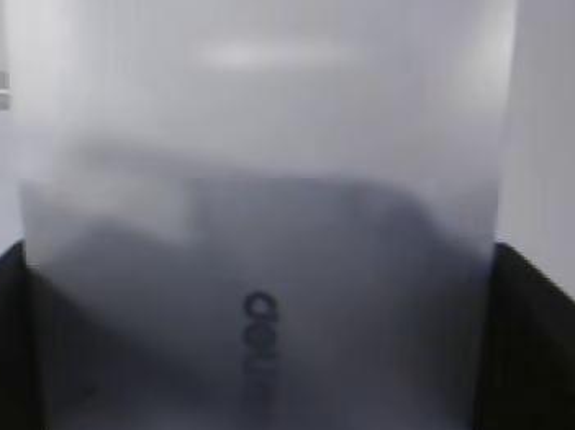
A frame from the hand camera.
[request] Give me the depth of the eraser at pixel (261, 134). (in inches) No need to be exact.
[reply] about 4 inches
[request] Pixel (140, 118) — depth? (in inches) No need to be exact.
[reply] about 4 inches
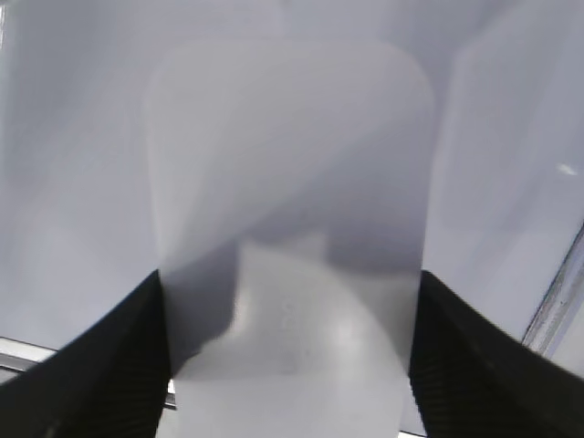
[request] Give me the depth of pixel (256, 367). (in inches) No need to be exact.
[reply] about 4 inches
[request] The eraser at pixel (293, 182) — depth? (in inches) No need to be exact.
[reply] about 4 inches
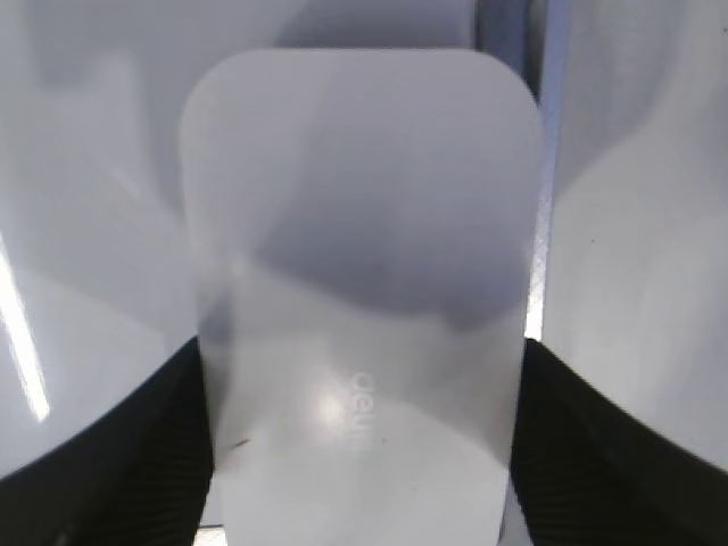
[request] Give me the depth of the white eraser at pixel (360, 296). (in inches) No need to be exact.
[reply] about 4 inches
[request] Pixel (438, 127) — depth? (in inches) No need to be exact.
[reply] about 4 inches
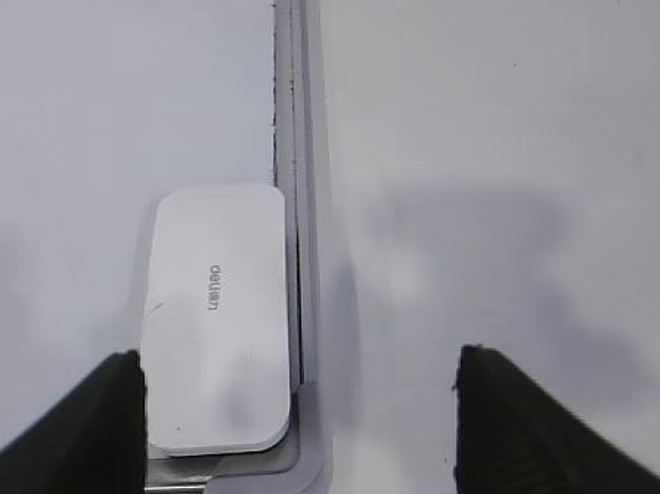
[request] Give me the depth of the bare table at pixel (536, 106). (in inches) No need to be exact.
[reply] about 17 inches
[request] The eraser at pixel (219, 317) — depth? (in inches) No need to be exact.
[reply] about 12 inches
